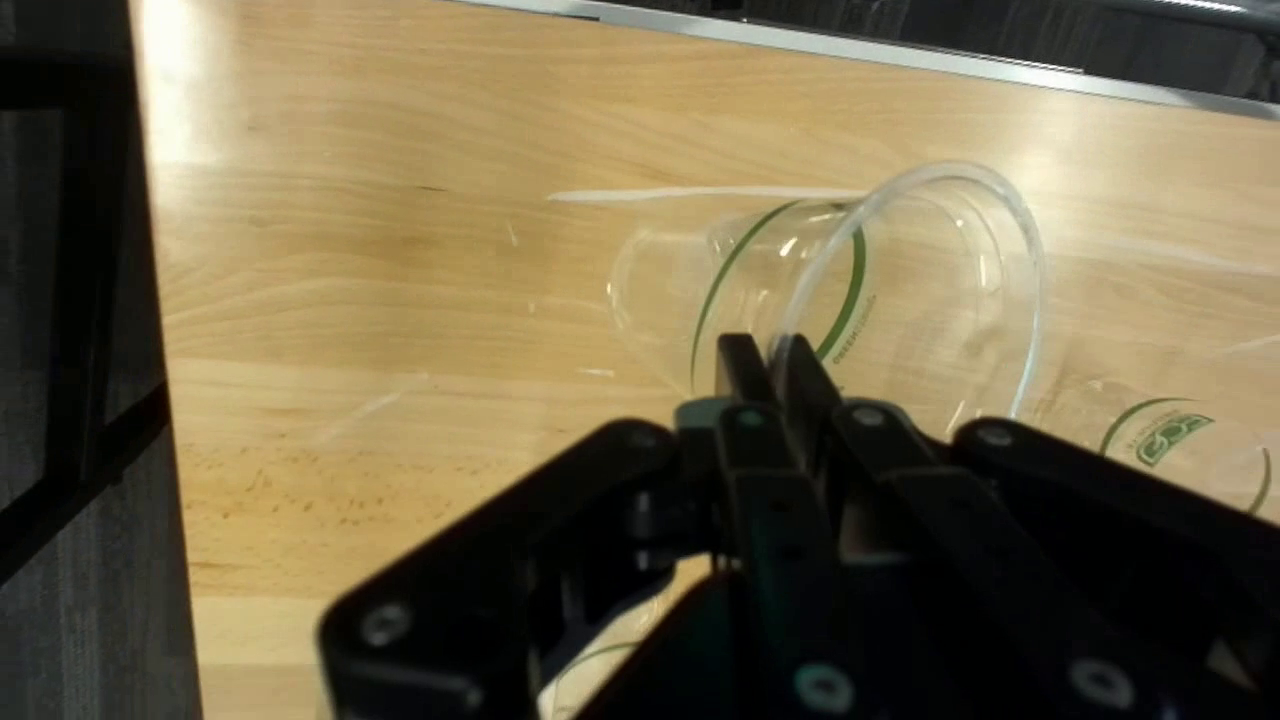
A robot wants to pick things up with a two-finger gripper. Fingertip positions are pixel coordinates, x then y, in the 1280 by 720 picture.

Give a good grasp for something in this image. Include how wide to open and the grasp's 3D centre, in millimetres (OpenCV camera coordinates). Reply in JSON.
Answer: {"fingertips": [[961, 213], [995, 147]], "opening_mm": 32, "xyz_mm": [155, -85, 341]}

